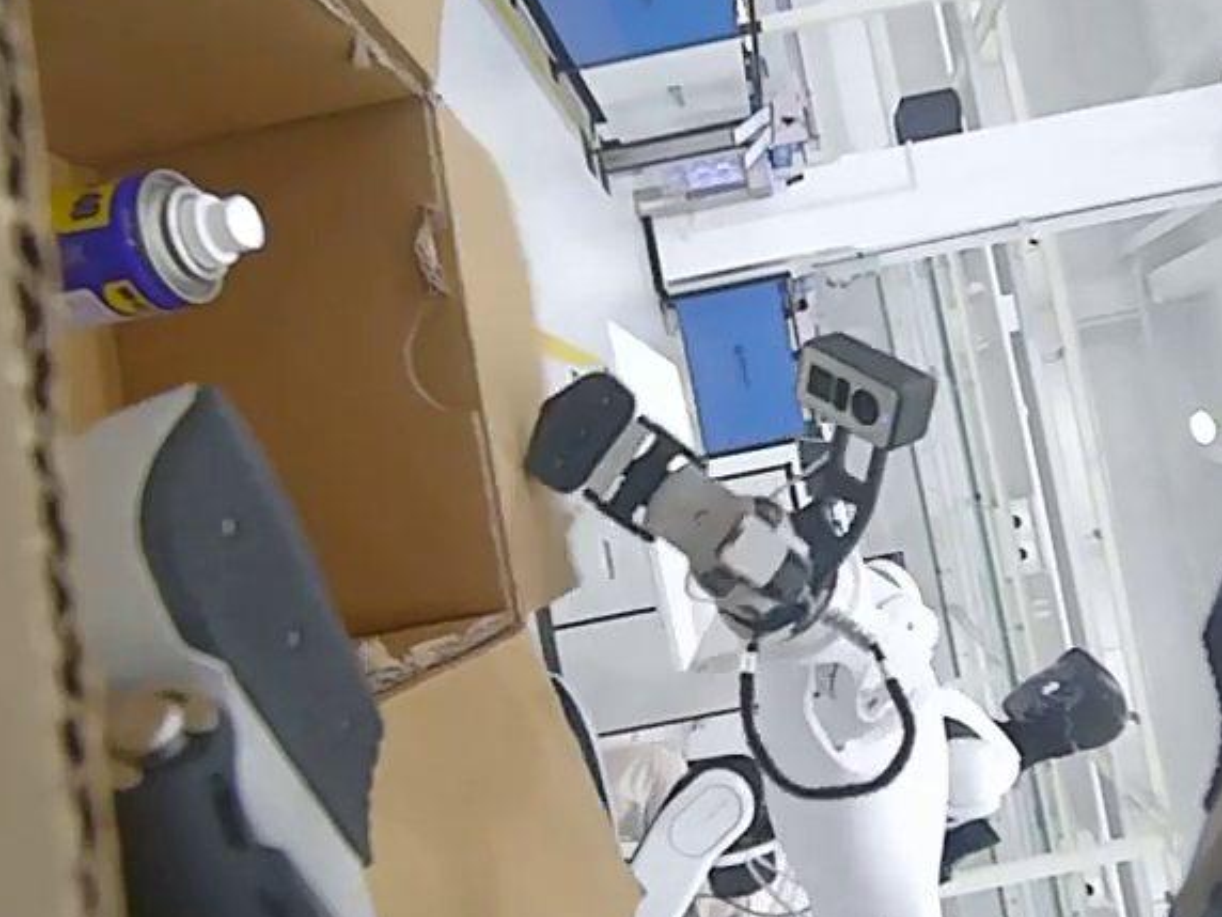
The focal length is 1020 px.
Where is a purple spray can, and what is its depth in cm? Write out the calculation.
Location: (161, 238)
Edges: (150, 169), (173, 313)
Apparent size = sqrt((173 - 150)^2 + (313 - 169)^2) = 146 px
Actual size: about 4.7 cm
Distance from the camera = focal length * actual size / apparent size = 1020 * 4.7 / 146 = 32.8 cm
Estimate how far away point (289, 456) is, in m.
0.44
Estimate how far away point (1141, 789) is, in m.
6.55
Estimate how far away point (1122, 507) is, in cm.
675.5
